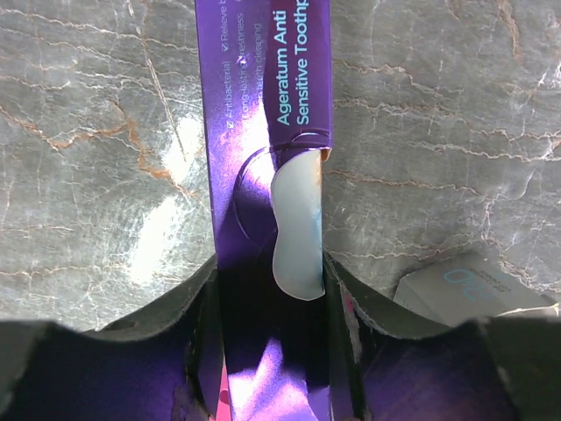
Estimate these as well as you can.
(1) Compute the depth of the purple box in camera coordinates. Use mm. Return JSON.
Solution: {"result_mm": 109}
(2) How far away does the point at (423, 384) sit from the point where this was shot, in mm? Return JSON.
Solution: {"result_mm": 52}
(3) Less than 300 mm between the lens and the point at (228, 296)? Return JSON.
Solution: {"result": true}
